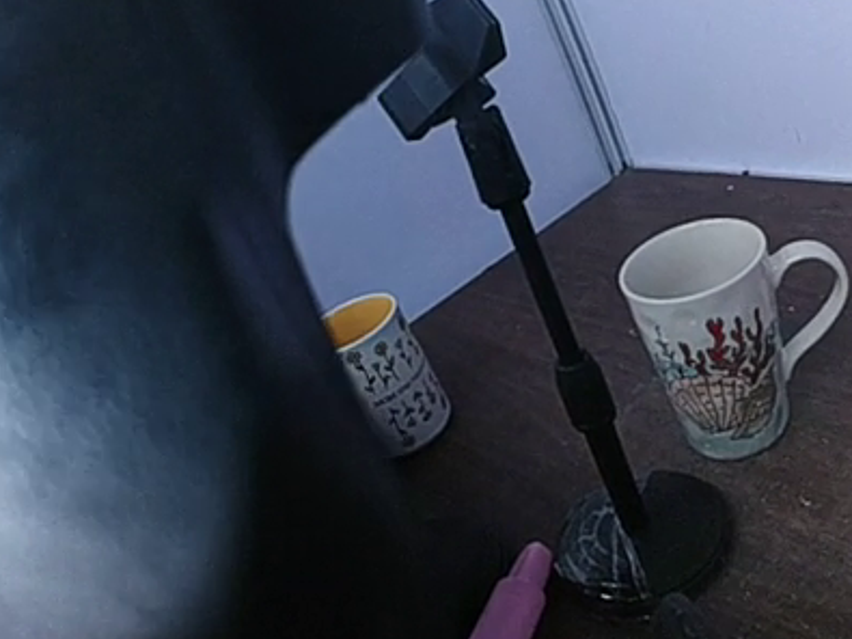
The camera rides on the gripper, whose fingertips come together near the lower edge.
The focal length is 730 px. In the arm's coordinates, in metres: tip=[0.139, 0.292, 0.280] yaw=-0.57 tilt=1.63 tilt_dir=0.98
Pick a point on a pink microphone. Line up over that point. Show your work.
Pink microphone: at (503, 635)
Spot straight below the gripper: below the image
Gap right in the image ~ -0.076 m
Gap up in the image ~ 0.202 m
Image right, in the arm's axes = (cos(yaw), sin(yaw)) = (cos(-0.57), sin(-0.57)) = (0.842, -0.540)
Image up, in the arm's axes = (-sin(yaw), cos(yaw)) = (0.540, 0.842)
Move = gap right * image right + gap up * image up = -0.076 * (0.842, -0.540) + 0.202 * (0.540, 0.842) = (0.045, 0.211) m
Target = tip + move = (0.139, 0.292) + (0.045, 0.211) = (0.184, 0.503) m
Length of the move = sqrt(0.045**2 + 0.211**2) = 0.216 m
Lined up to begin with (within 0.02 m)? 0.216 >= 0.02, so no
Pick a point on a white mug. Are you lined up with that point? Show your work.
White mug: at (708, 346)
Spot straight below the gripper: below the image
Gap right in the image ~ 0.088 m
Gap up in the image ~ 0.289 m
Image right, in the arm's axes = (cos(yaw), sin(yaw)) = (cos(-0.57), sin(-0.57)) = (0.842, -0.540)
Image up, in the arm's axes = (-sin(yaw), cos(yaw)) = (0.540, 0.842)
Move = gap right * image right + gap up * image up = 0.088 * (0.842, -0.540) + 0.289 * (0.540, 0.842) = (0.230, 0.196) m
Target = tip + move = (0.139, 0.292) + (0.230, 0.196) = (0.369, 0.488) m
Length of the move = sqrt(0.230**2 + 0.196**2) = 0.302 m
Lined up (within 0.02 m)? 0.302 >= 0.02, so no
